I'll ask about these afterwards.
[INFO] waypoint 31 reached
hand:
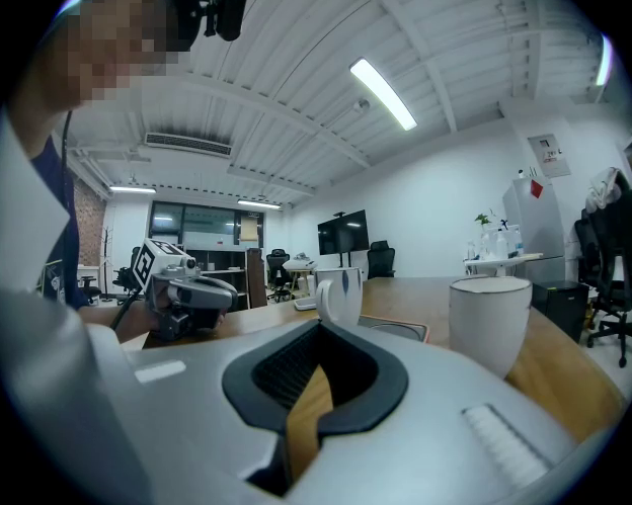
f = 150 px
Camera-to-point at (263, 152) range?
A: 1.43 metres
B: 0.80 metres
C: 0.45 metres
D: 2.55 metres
D
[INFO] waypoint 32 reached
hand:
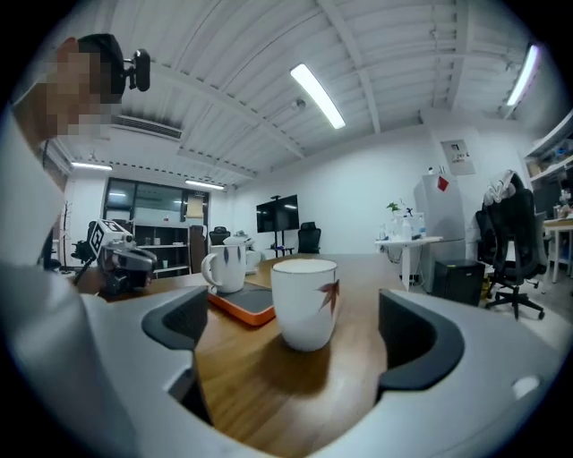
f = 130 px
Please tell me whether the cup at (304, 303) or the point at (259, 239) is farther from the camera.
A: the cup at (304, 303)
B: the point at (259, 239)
B
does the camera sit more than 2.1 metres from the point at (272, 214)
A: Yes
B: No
A
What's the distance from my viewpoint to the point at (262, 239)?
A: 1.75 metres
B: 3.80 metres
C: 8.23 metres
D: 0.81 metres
B
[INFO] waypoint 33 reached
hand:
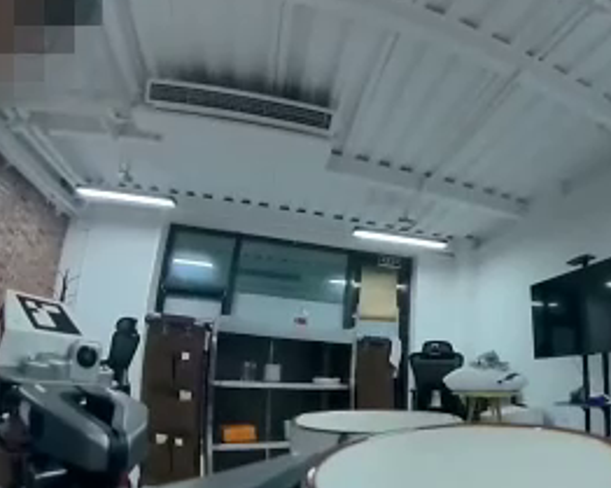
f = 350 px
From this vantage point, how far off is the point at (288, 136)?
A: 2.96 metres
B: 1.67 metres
A
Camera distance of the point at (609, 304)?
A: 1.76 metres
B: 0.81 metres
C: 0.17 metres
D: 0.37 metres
A
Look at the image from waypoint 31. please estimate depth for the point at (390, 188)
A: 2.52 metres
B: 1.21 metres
A
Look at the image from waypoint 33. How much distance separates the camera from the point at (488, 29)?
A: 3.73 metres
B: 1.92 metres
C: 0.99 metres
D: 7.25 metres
B
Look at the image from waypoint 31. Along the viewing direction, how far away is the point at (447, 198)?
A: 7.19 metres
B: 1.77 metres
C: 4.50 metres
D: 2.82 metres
B
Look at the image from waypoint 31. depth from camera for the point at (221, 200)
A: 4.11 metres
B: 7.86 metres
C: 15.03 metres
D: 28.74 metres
A
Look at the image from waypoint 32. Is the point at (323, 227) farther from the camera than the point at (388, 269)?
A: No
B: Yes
B
